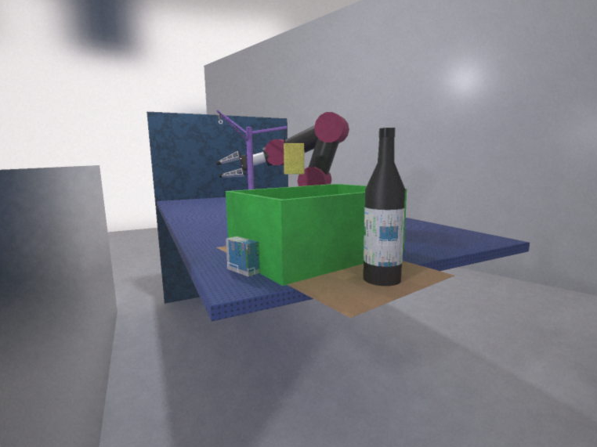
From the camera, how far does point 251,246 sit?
0.689 metres

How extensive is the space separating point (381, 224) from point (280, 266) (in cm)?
21.1

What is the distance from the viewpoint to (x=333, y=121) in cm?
112.2

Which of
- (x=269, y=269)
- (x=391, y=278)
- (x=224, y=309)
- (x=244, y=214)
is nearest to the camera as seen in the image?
(x=224, y=309)

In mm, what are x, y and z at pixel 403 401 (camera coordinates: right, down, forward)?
(418, 709, 1296)

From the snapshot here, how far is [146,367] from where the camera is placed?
153.5cm

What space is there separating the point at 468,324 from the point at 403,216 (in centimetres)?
161.1

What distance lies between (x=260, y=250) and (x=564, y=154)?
255.7cm

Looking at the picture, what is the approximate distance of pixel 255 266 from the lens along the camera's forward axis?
70.6 cm

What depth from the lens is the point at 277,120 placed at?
2.365 meters

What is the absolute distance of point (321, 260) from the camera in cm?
69.3

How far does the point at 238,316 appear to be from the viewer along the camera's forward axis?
202.6 centimetres

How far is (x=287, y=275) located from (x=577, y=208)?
8.388ft

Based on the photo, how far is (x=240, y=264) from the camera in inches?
27.86

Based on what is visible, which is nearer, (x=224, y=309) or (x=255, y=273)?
(x=224, y=309)

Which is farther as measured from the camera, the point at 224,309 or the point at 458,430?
the point at 458,430

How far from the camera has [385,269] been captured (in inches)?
24.70

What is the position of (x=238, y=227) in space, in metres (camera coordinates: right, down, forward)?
(-0.144, 0.009, 0.781)

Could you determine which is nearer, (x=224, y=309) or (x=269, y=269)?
(x=224, y=309)

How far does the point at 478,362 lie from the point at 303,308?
1015mm

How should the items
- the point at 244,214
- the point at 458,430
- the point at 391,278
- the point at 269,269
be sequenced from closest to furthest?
1. the point at 391,278
2. the point at 269,269
3. the point at 244,214
4. the point at 458,430

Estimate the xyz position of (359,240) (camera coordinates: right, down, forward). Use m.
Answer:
(0.140, 0.040, 0.752)

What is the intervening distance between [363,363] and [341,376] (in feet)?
0.500
